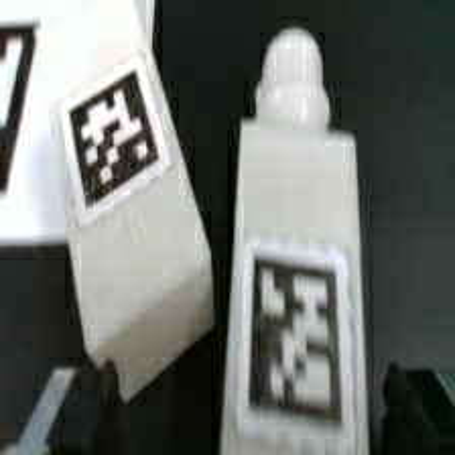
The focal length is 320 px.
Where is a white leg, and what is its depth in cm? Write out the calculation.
Location: (295, 244)
Endpoints: (234, 241), (358, 241)
Size in pixels = 358 - 234 = 124 px
Physical size: about 2.9 cm
Distance from the camera = focal length * physical size / size in pixels = 320 * 2.9 / 124 = 7.5 cm
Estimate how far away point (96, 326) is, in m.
0.077
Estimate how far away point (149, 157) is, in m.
0.091
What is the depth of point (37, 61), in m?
0.133
